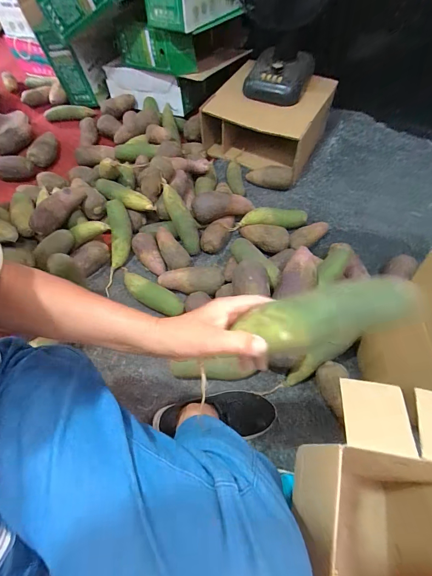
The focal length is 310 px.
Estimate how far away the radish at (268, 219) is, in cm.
90.7
